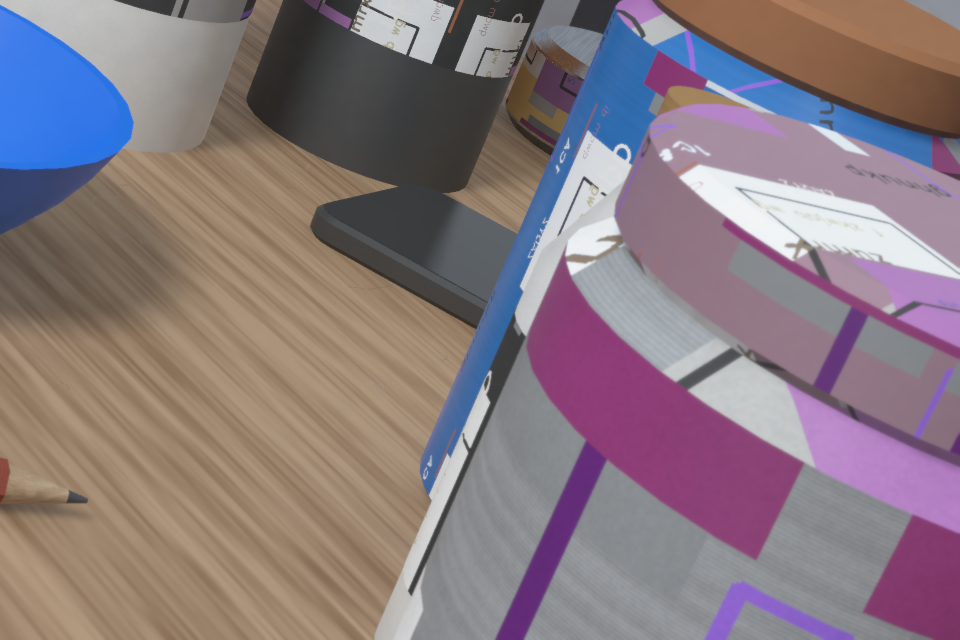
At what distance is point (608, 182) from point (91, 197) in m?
0.185

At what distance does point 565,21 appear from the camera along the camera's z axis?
3.460m

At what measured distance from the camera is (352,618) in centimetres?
42.1

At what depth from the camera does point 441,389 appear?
1.794ft

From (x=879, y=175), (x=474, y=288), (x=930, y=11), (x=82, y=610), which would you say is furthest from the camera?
(x=930, y=11)

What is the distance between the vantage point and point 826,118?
1.373ft

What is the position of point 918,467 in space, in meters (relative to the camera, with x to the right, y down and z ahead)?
(0.047, 0.016, 0.242)

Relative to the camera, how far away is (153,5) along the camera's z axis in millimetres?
601

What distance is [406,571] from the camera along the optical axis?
410 mm

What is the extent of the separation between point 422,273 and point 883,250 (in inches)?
13.76

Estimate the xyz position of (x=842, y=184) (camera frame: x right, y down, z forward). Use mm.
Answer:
(45, -17, 279)

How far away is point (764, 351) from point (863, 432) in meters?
0.014

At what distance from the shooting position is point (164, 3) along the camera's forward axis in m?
0.602

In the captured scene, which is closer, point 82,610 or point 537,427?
point 537,427

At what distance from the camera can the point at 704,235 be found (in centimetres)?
25.2

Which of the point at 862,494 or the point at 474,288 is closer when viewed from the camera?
the point at 862,494

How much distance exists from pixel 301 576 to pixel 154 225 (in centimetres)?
16.9

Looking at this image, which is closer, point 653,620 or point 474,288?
point 653,620

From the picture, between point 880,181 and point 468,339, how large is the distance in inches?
11.95

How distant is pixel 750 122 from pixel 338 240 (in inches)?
12.78

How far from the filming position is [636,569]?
25.2 centimetres

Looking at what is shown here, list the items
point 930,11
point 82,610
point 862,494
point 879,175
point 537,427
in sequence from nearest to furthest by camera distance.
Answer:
1. point 862,494
2. point 537,427
3. point 879,175
4. point 82,610
5. point 930,11

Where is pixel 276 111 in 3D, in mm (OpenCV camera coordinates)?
(-63, -64, 689)
